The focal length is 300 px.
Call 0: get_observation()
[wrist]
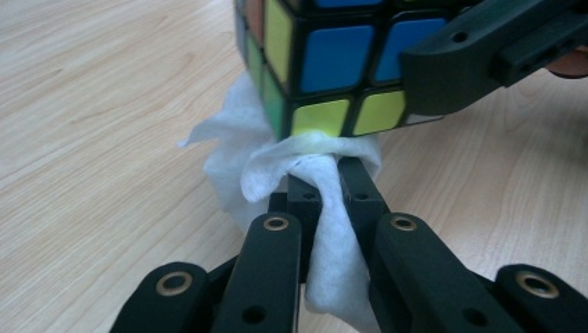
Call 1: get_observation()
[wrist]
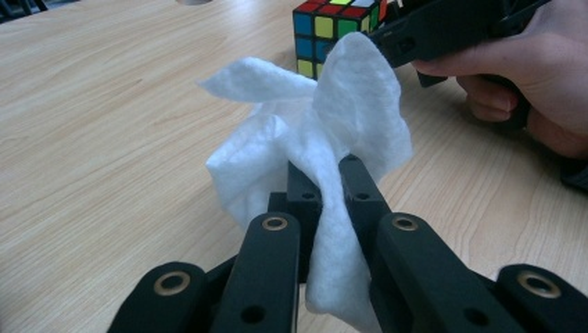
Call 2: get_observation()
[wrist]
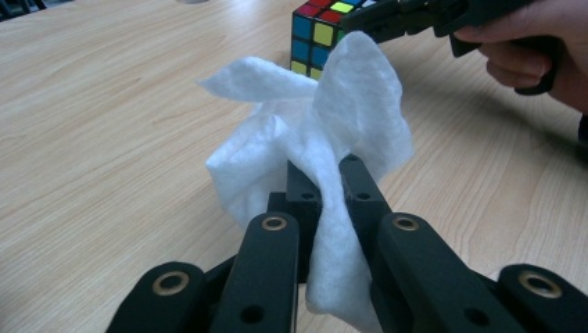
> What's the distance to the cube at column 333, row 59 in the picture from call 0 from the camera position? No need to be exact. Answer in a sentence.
Relative to the camera, the cube at column 333, row 59 in the picture from call 0 sits at a depth of 63 mm.
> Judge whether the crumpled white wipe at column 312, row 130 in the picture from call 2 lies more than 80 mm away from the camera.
Yes
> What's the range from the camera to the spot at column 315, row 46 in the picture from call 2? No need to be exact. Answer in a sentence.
The spot at column 315, row 46 in the picture from call 2 is at a depth of 233 mm.
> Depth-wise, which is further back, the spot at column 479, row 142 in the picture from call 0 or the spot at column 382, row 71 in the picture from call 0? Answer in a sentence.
Depth comparison of the spot at column 479, row 142 in the picture from call 0 and the spot at column 382, row 71 in the picture from call 0: the farther is the spot at column 479, row 142 in the picture from call 0.
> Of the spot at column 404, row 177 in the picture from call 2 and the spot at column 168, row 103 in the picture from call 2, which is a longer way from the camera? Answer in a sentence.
Depth comparison of the spot at column 404, row 177 in the picture from call 2 and the spot at column 168, row 103 in the picture from call 2: the farther is the spot at column 168, row 103 in the picture from call 2.
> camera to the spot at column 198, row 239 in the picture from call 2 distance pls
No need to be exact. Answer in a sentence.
The distance from the camera to the spot at column 198, row 239 in the picture from call 2 is 167 mm.
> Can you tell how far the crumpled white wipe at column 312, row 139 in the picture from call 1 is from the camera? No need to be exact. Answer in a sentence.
Looking through the camera, the crumpled white wipe at column 312, row 139 in the picture from call 1 is about 100 mm away.
